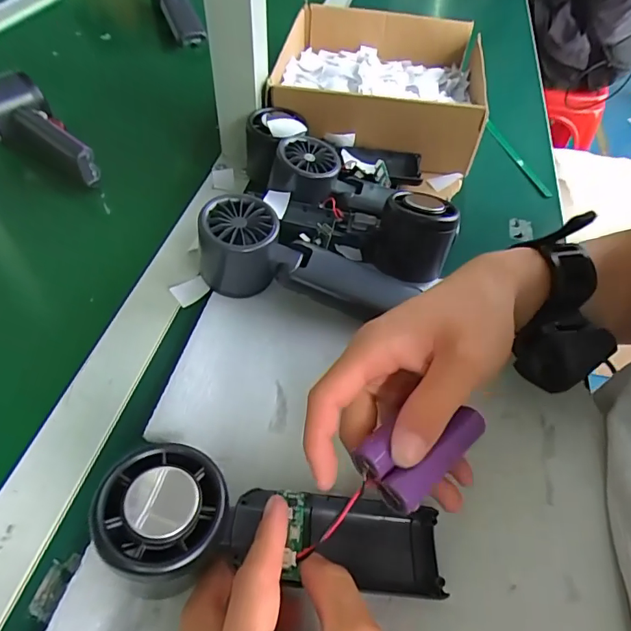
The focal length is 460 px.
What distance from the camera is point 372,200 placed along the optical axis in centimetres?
38.9

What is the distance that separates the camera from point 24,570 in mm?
236

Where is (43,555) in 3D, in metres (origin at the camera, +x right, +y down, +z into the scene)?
(-0.142, 0.125, 0.239)

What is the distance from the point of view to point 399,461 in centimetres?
20.8

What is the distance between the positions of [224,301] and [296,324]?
2.20 inches

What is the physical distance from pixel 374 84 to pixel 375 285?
246 millimetres

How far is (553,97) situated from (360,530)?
1.37 meters

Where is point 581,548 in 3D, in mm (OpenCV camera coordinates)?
(140, 123, 242)

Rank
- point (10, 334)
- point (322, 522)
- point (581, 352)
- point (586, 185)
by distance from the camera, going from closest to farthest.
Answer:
1. point (322, 522)
2. point (581, 352)
3. point (10, 334)
4. point (586, 185)

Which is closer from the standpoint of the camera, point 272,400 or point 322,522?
point 322,522

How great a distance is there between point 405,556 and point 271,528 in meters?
0.08

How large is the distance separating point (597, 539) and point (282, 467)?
0.573 feet

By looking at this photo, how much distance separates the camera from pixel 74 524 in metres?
0.25

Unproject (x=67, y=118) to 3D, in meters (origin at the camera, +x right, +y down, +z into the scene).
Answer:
(-0.318, -0.252, 0.585)

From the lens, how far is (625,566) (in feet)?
0.77

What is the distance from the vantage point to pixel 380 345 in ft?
0.70

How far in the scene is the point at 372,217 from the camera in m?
0.35

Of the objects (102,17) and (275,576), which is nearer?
(275,576)

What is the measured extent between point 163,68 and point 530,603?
2.549 ft

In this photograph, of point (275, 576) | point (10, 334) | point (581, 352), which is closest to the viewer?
point (275, 576)

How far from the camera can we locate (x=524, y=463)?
26.7cm

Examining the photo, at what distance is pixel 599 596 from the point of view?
228 millimetres

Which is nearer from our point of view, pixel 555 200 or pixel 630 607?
pixel 630 607
